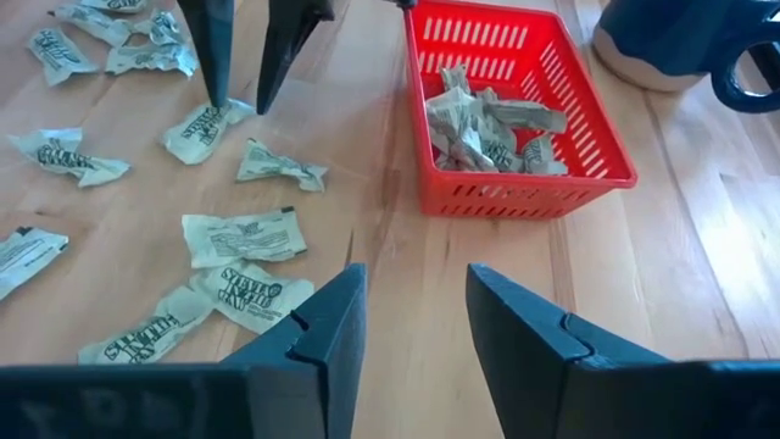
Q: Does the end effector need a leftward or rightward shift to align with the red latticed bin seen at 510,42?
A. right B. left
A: A.
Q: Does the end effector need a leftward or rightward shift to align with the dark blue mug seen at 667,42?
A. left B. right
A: B.
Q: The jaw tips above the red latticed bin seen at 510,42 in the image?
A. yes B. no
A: B.
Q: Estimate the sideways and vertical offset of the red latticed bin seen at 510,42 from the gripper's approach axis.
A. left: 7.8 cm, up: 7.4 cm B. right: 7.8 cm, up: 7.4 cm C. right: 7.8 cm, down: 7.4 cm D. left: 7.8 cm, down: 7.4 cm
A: B.
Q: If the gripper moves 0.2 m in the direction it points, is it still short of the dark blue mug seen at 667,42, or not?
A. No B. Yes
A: B.
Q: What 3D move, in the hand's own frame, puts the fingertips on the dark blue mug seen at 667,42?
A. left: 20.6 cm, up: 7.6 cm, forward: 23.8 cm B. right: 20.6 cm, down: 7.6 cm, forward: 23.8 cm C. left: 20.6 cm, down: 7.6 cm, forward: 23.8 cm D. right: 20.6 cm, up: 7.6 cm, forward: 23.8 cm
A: D.
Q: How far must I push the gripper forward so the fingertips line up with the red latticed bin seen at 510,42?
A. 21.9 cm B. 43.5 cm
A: A.
